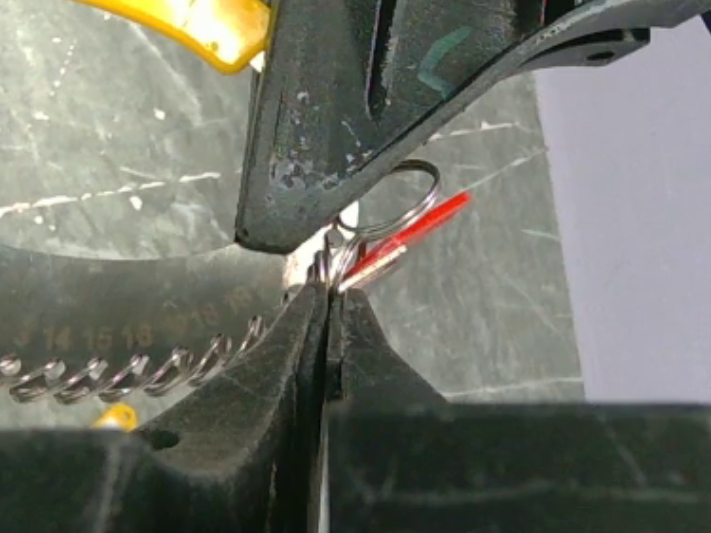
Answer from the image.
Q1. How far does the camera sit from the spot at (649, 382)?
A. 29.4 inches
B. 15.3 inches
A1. A

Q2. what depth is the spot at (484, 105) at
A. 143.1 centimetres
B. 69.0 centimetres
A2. B

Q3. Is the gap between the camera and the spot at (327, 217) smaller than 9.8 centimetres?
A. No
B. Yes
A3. A

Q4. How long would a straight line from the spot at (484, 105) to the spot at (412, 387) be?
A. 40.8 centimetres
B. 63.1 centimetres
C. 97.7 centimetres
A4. B

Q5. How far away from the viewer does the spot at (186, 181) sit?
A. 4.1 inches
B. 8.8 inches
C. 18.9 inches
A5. C

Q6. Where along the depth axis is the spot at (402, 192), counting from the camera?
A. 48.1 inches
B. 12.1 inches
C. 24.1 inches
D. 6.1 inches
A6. C

